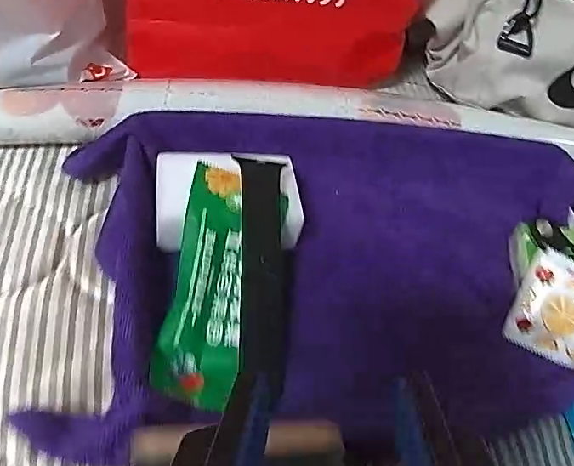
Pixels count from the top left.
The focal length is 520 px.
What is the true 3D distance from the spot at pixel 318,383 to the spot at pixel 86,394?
11.6 cm
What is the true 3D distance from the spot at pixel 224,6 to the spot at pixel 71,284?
22.3 cm
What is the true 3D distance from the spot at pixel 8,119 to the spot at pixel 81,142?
5.3 cm
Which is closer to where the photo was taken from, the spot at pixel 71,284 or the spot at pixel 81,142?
the spot at pixel 71,284
